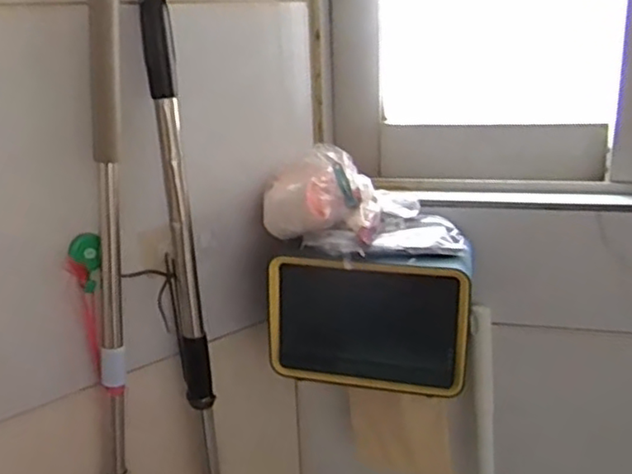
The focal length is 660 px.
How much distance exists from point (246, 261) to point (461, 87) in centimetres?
38.1

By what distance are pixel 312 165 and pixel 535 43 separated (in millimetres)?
328

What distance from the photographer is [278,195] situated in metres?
0.776

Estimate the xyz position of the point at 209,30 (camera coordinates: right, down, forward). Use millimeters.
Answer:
(-123, -238, 754)

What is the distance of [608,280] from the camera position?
2.724 feet

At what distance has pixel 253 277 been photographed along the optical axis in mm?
867

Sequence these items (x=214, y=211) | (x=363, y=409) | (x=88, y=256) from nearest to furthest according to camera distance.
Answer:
1. (x=88, y=256)
2. (x=214, y=211)
3. (x=363, y=409)

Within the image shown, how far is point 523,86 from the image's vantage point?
862 millimetres

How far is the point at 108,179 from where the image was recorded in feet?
2.183

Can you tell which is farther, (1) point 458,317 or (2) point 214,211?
(2) point 214,211

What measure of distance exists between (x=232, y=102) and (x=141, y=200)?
16.9cm

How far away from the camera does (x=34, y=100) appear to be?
640mm

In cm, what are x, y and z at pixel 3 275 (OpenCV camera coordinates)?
(-31.6, 3.9, 65.9)

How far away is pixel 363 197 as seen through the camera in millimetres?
751

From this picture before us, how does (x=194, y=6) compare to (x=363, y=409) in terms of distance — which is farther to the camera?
(x=363, y=409)

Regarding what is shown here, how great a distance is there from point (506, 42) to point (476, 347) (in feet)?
1.307

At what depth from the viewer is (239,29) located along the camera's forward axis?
0.771 meters

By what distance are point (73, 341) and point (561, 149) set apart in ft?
2.091

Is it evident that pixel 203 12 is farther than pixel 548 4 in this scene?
No

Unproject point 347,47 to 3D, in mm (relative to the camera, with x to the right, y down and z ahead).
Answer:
(43, -259, 900)

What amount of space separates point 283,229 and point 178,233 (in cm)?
11.9

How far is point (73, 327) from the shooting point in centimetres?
69.8

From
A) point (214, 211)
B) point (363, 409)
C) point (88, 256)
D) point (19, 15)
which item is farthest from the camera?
point (363, 409)
